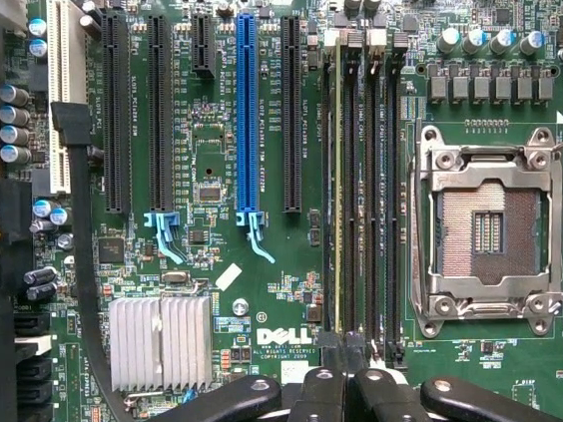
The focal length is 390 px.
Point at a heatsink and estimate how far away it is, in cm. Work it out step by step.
Location: (160, 336)
Edge pixels: (109, 344), (210, 342)
Size in pixels = sqrt((210 - 109)**2 + (344 - 342)**2) = 101 px
Actual size ~ 4.6 cm
Distance from the camera = focal length * actual size / size in pixels = 390 * 4.6 / 101 = 17.8 cm
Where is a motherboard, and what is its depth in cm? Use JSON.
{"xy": [326, 163], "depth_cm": 18.9}
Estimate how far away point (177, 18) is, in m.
0.19
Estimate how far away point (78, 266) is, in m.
0.18
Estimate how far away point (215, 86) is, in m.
0.19
